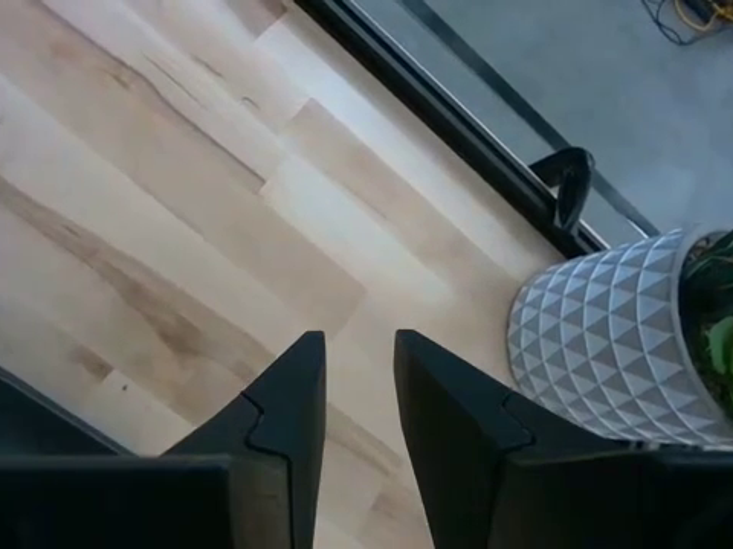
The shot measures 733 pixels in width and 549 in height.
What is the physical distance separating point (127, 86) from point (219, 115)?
0.187ft

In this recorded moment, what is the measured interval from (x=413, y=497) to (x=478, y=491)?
0.28 m

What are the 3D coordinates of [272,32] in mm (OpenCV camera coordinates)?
(-67, -171, 346)

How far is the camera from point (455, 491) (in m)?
0.08

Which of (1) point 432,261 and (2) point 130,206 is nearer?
(2) point 130,206

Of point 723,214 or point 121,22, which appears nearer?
point 121,22

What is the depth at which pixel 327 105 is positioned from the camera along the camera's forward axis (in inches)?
13.93

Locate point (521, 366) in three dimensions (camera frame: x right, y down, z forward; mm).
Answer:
(110, 66, 367)

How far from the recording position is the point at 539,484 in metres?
0.05

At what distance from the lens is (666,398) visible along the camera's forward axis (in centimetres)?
28.5

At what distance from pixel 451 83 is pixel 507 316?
4.650ft

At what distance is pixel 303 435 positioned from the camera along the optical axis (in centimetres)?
6.4

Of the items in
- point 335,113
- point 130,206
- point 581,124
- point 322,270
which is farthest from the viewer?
point 581,124

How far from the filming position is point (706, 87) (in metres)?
2.30

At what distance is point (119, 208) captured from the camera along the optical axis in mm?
274

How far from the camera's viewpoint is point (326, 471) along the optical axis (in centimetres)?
30.0

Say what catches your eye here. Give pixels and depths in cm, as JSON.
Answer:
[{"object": "white patterned pot", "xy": [646, 330], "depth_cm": 28.6}]

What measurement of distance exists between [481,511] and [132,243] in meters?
0.26
